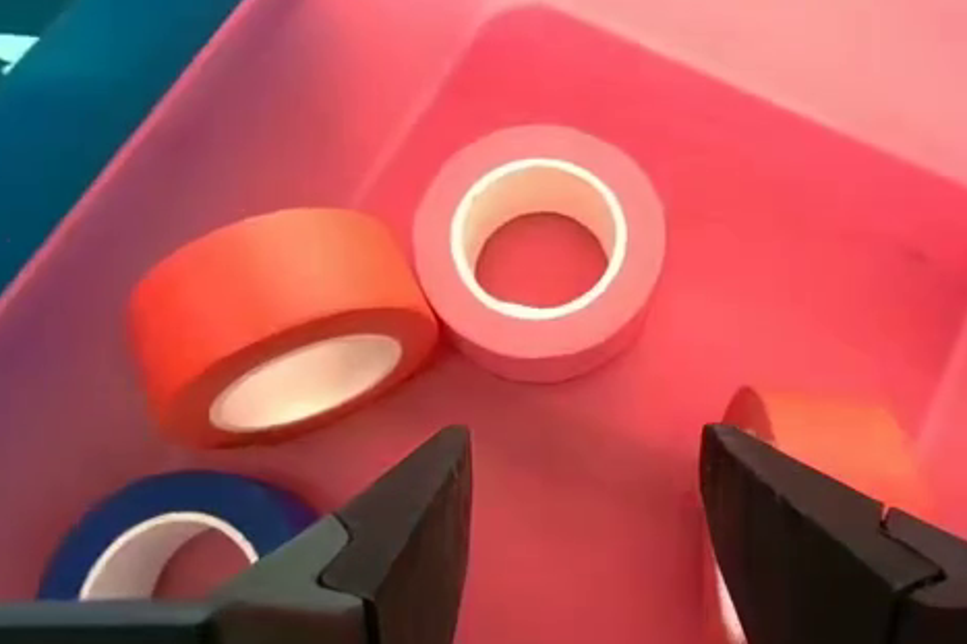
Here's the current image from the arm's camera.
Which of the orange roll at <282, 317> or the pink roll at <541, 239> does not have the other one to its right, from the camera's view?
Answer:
the pink roll
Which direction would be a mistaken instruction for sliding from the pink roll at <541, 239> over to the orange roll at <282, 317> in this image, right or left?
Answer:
right
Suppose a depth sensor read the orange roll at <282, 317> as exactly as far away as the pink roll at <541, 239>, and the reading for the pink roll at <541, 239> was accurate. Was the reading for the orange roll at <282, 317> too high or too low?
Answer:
too high
